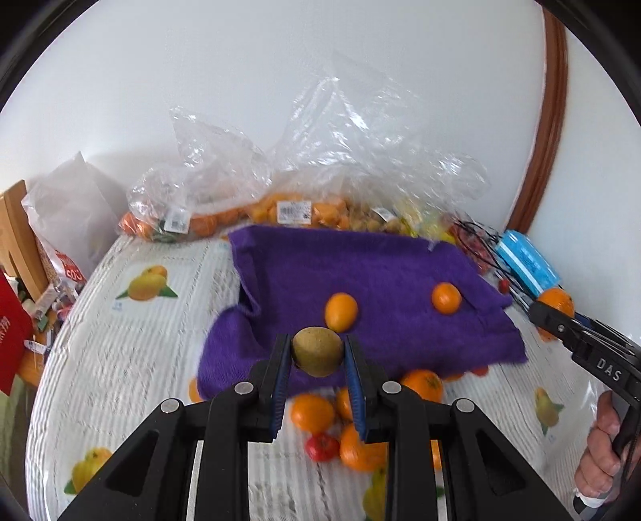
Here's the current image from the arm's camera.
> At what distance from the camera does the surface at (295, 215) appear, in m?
I'd say 0.389 m.
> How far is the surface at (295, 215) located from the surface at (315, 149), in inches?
About 6.2 in, straight-line.
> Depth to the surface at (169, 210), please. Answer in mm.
Looks like 290 mm.
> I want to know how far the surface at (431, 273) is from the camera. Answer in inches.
It's 14.0 in away.
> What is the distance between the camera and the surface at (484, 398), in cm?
Close to 20.1 cm.
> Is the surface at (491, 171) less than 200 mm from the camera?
No.
